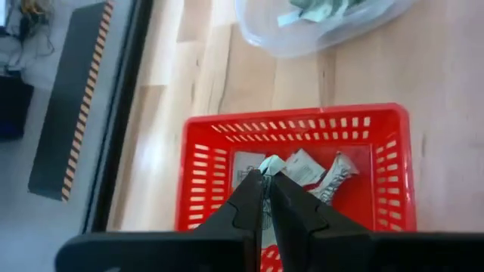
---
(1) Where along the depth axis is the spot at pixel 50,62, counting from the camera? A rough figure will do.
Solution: approx. 187 centimetres
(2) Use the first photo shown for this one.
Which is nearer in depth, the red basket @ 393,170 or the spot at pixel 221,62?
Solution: the red basket @ 393,170
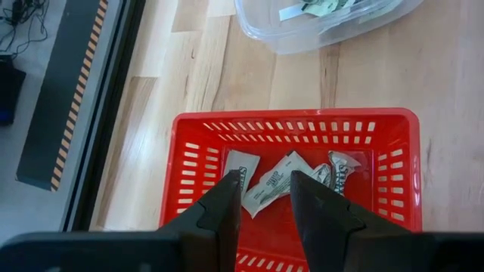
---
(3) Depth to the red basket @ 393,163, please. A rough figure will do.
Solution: approx. 14 centimetres
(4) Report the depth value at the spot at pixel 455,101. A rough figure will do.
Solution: approx. 16 centimetres
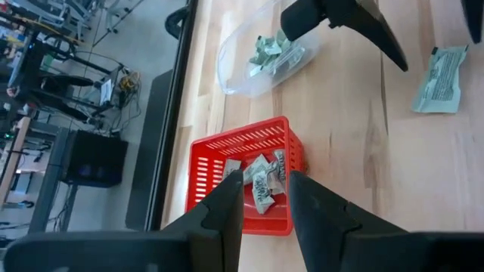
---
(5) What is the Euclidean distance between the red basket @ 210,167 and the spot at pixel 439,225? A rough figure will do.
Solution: approx. 25 centimetres
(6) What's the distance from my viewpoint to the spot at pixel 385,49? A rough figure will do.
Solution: approx. 21 centimetres
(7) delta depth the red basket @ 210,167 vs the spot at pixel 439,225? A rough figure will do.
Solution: approx. 15 centimetres
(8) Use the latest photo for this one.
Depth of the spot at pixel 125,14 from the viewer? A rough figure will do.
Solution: approx. 349 centimetres
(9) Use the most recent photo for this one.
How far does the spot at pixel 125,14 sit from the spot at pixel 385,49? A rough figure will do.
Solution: approx. 414 centimetres
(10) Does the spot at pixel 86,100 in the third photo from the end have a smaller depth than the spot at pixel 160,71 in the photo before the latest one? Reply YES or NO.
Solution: NO
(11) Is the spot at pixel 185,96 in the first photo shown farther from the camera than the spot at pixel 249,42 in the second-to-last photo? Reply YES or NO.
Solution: YES
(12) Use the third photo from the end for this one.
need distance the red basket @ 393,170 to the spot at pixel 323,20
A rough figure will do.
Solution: approx. 14 centimetres
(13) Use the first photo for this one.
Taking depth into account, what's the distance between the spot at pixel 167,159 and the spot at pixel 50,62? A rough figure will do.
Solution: approx. 222 centimetres
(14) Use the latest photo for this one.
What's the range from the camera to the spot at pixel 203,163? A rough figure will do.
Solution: approx. 33 centimetres
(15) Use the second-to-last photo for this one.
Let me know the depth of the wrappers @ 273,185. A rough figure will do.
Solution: approx. 19 centimetres
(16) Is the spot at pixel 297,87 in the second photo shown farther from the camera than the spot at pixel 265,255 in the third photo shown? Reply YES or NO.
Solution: NO
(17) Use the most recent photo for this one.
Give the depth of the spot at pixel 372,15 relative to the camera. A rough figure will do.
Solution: approx. 19 centimetres
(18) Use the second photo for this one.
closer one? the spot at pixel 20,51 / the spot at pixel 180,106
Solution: the spot at pixel 180,106
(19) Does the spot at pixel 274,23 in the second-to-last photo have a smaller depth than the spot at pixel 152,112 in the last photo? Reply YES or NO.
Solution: YES
